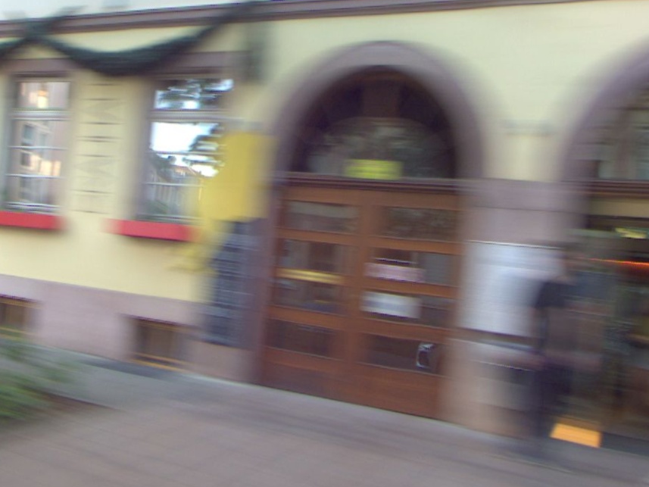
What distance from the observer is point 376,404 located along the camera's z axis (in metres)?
8.37

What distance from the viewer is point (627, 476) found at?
21.9 ft

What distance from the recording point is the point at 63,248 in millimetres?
9752

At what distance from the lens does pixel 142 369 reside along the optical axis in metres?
8.92

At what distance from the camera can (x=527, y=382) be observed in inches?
257

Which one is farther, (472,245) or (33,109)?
(33,109)

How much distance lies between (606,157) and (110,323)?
22.2 feet

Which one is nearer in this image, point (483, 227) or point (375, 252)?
point (483, 227)

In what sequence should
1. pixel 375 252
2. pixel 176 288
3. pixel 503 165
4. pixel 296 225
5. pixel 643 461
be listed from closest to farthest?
pixel 643 461 < pixel 503 165 < pixel 375 252 < pixel 176 288 < pixel 296 225

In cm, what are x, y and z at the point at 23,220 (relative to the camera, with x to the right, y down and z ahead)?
(-407, -30, 969)

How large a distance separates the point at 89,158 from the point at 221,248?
7.83 ft

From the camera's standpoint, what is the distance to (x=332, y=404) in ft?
27.0

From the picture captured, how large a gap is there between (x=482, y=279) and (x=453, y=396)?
4.12ft

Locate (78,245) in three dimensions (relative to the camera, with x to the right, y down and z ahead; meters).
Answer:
(-3.29, 0.02, 9.66)

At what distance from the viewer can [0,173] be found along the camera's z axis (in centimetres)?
1030

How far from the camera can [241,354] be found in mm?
8694

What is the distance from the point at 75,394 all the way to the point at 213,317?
237 cm

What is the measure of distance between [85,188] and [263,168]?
2614 millimetres

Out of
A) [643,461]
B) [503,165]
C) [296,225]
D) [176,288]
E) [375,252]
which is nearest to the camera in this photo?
[643,461]

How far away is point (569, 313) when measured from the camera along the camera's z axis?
6563mm

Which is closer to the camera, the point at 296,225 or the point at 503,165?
the point at 503,165

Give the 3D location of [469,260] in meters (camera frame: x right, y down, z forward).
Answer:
(1.50, 0.18, 8.22)

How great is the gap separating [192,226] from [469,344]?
3623 mm
